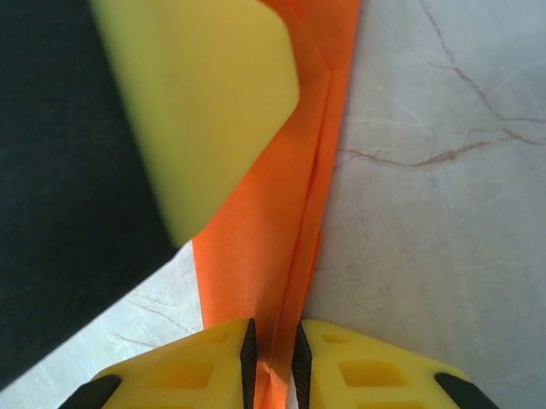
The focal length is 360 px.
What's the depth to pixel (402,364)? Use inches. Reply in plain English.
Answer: Roughly 2.6 in from the viewpoint.
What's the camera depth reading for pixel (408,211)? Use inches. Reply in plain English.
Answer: It's roughly 2.8 in from the lens.
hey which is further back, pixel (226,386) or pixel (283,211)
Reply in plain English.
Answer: I think pixel (283,211).
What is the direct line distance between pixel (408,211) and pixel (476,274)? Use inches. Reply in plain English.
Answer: Approximately 0.7 in.
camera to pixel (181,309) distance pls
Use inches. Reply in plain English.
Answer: Maybe 4.6 in.
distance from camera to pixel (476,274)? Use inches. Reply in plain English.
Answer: It's 2.7 in away.
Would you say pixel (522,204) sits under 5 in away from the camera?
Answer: Yep.
